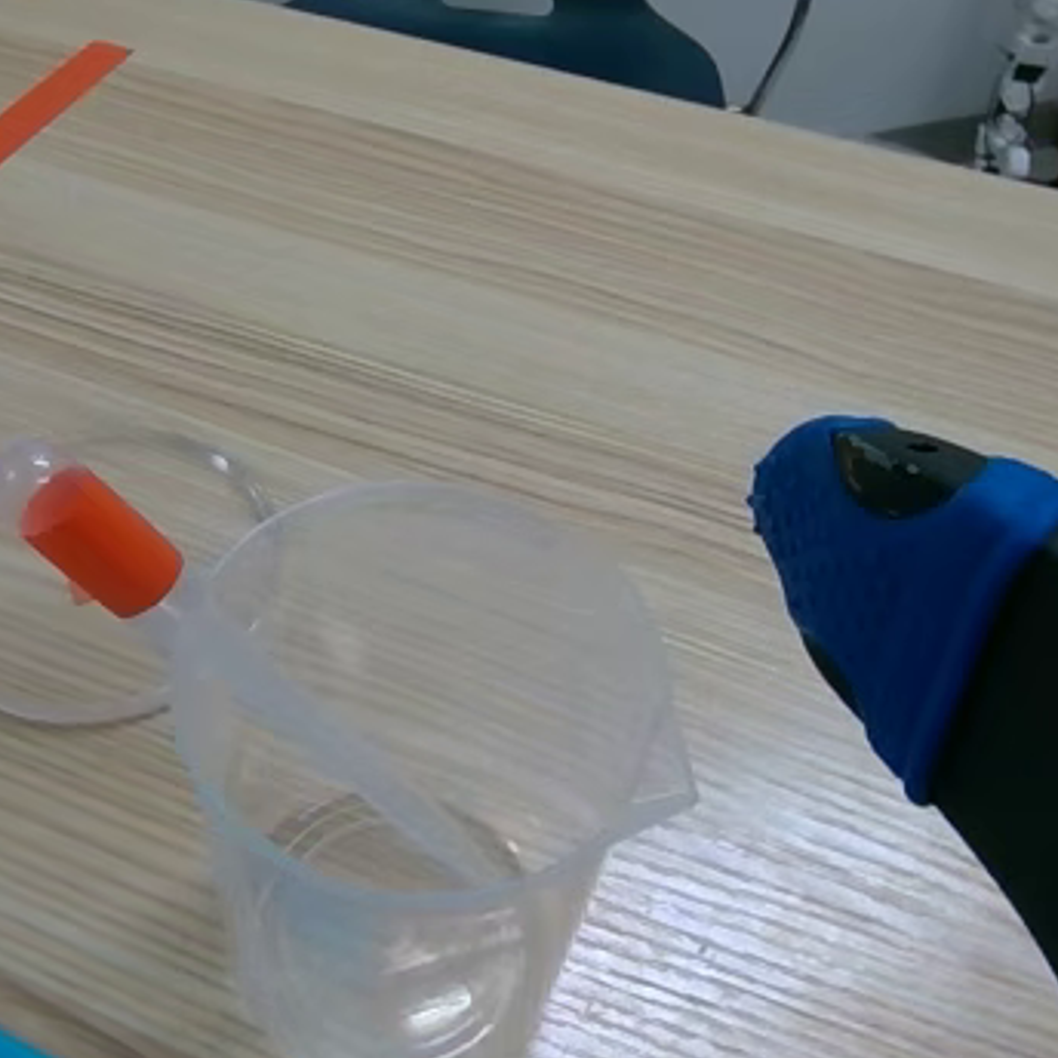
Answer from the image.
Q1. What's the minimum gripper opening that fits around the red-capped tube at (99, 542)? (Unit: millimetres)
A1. 13

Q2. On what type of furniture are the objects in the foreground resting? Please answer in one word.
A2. Table

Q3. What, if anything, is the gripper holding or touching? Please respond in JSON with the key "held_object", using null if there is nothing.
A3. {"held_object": null}

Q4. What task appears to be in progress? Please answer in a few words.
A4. Handling a pipette in a beaker

